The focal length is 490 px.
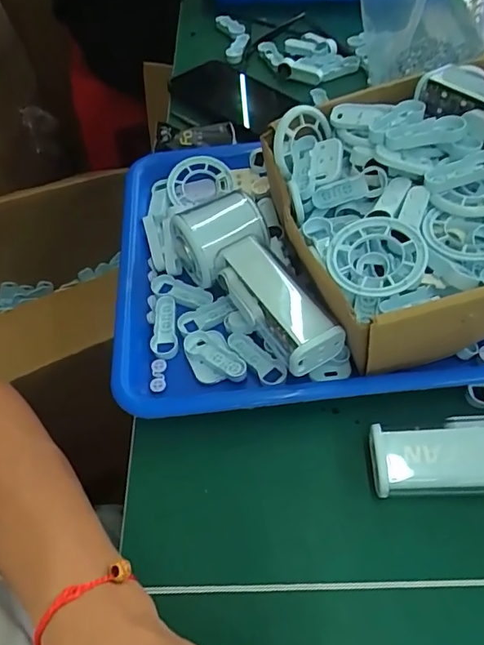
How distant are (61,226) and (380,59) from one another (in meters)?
0.543

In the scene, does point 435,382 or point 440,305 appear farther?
point 435,382

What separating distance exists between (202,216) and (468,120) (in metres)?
0.185

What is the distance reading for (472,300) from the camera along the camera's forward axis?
0.848 ft

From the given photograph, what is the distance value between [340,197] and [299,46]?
299 millimetres

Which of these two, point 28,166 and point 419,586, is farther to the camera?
point 28,166

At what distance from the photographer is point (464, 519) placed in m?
0.276

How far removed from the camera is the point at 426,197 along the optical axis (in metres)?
0.310

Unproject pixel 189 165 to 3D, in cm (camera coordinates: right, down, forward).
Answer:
(-4.5, -13.5, 41.9)

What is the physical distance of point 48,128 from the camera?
1.117 meters

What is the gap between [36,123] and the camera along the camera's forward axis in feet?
3.696

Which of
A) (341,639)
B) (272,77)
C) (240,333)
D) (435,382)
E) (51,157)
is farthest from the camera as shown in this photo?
(51,157)

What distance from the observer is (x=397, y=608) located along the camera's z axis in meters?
0.259

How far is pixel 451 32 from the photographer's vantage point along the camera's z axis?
1.550ft

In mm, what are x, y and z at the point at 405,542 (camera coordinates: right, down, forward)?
(92, 124, 272)

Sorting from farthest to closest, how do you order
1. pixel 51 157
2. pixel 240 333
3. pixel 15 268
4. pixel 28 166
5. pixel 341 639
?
pixel 51 157 > pixel 28 166 > pixel 15 268 > pixel 240 333 > pixel 341 639

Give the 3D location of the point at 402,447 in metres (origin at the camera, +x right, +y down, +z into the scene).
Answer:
(0.092, 0.071, 0.277)

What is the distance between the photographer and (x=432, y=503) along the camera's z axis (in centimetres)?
28.3

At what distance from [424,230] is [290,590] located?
0.226 m

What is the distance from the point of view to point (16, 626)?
0.807 ft

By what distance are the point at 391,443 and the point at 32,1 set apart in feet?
3.482

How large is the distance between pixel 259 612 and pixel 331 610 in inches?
1.54

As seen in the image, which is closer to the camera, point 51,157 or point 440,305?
point 440,305
